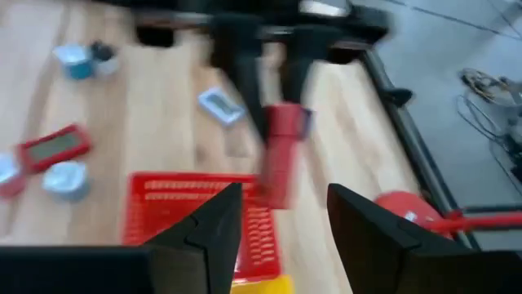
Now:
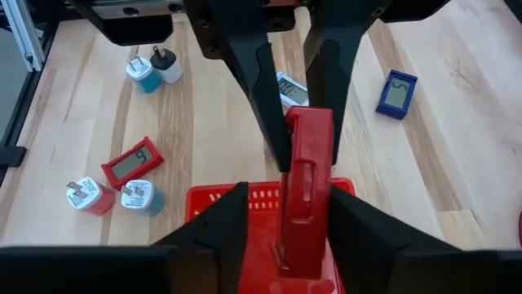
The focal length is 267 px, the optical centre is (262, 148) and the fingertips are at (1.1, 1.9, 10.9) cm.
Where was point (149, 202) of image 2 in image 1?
[80, 185]
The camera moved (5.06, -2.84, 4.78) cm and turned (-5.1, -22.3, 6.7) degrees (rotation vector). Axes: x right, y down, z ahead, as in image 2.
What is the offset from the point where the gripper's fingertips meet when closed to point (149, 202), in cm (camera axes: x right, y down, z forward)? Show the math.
Match in image 1: (80, 185)
Lens distortion: small
Corrected for the turn = (80, 185) rotated by (5.1, 22.3, -6.7) degrees = (209, 169)
Shift in x = 209 - 149 = 60 px
Pixels from centre = 209 - 262 = -53 px
Depth = (focal length * move right - pixels from centre * move ahead) / shift = (267 * 5.06 - (-53) * 4.78) / 60 = (1351.02 - (-253.34)) / 60 = 1604.36 / 60 = 26.7 cm
Right of the camera = (x - centre x) * depth / focal length = (149 - 262) * 26.7 / 267 = -11.3 cm
Down from the camera = (y - centre y) * depth / focal length = (202 - 148) * 26.7 / 267 = 5.4 cm
Offset = (right, down, depth) - fingertips = (-11.3, 5.4, 26.7) - (1.1, 1.9, 10.9) = (-12.4, 3.5, 15.8) cm
Between the fingers? no
